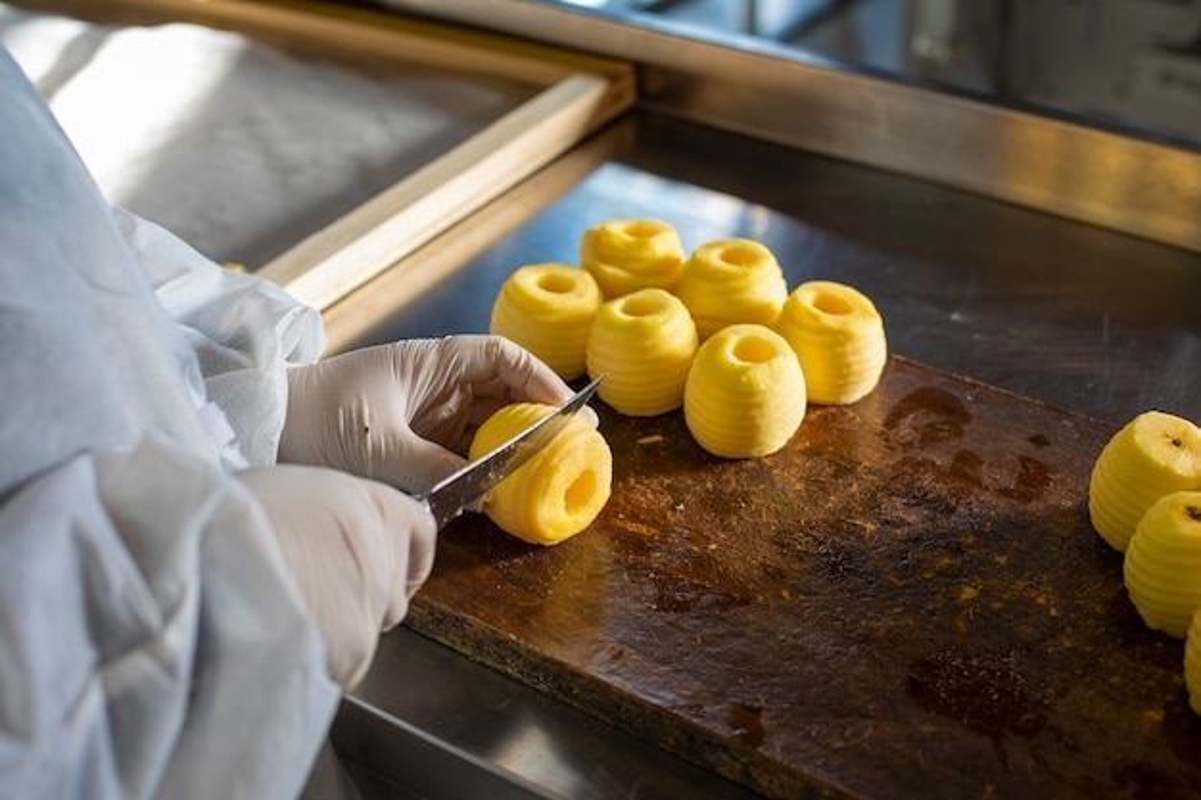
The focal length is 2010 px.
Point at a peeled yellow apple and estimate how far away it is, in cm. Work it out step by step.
Position in the image: (547, 476)
Opposite edges: (501, 409), (582, 530)
Size in the image = sqrt((582 - 501)^2 + (530 - 409)^2) = 146 px
Actual size: about 7.6 cm
Depth = focal length * actual size / size in the image = 2010 * 7.6 / 146 = 104.6 cm
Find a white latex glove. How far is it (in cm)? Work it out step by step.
Position in the image: (409, 405)
Opposite edges: (282, 436), (555, 375)
Size in the image = sqrt((555 - 282)^2 + (436 - 375)^2) = 280 px
Actual size: about 14.9 cm
Depth = focal length * actual size / size in the image = 2010 * 14.9 / 280 = 107.0 cm
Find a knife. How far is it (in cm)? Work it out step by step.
Position in the image: (499, 461)
Opposite edges: (430, 513), (603, 378)
Size in the image = sqrt((603 - 430)^2 + (513 - 378)^2) = 219 px
Actual size: about 10.9 cm
Depth = focal length * actual size / size in the image = 2010 * 10.9 / 219 = 100.0 cm
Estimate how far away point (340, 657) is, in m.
0.86
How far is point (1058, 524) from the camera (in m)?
1.08
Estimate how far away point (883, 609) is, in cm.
102.1
